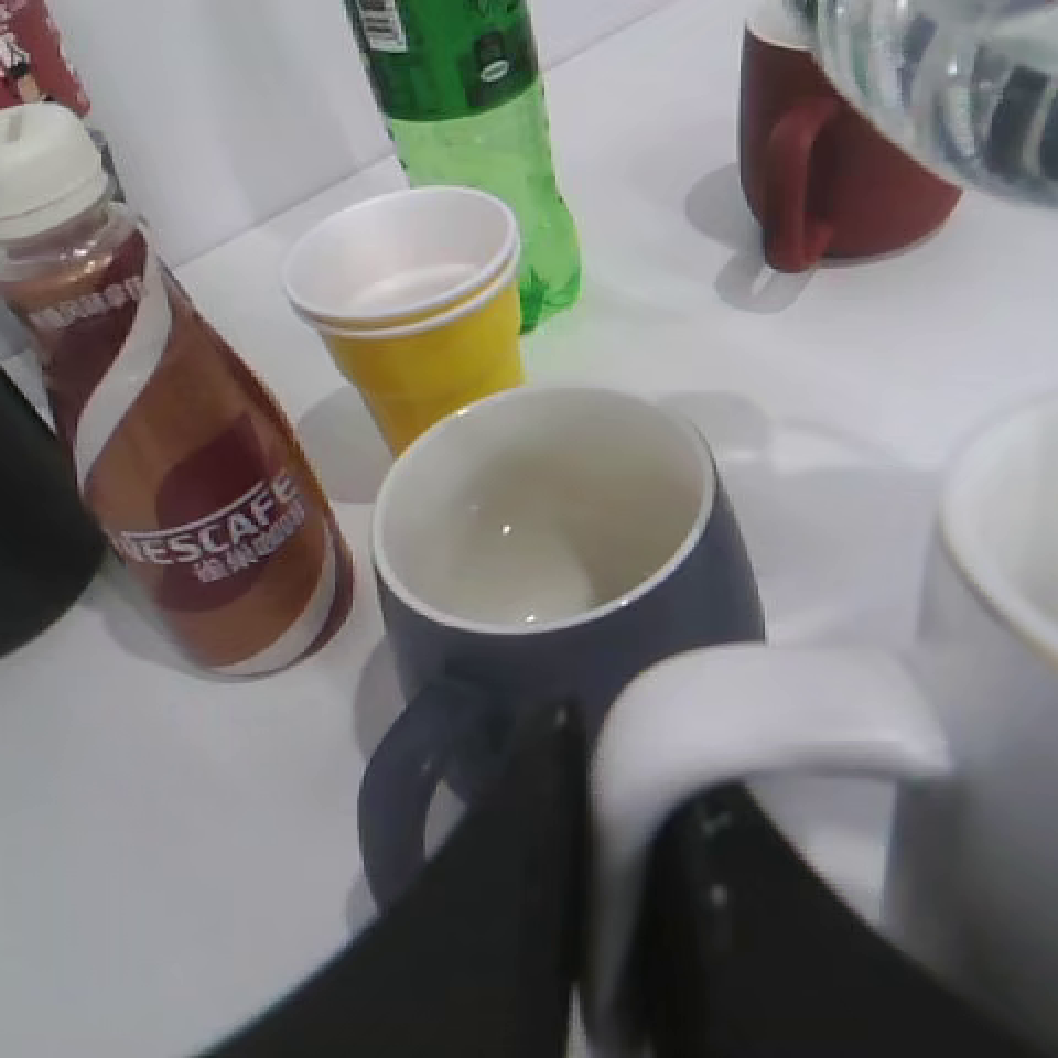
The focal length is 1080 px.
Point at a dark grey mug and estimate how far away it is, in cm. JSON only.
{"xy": [554, 552], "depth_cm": 28.6}
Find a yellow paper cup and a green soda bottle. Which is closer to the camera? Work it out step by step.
Yellow paper cup: at (408, 309), depth ≈ 30.6 cm
Green soda bottle: at (466, 124), depth ≈ 37.5 cm
Comparison: 30.6 < 37.5
Answer: yellow paper cup
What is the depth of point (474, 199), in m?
0.345
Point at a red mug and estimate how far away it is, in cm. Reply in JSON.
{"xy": [827, 155], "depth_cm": 39.6}
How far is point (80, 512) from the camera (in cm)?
36.2
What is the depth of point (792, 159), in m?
0.385
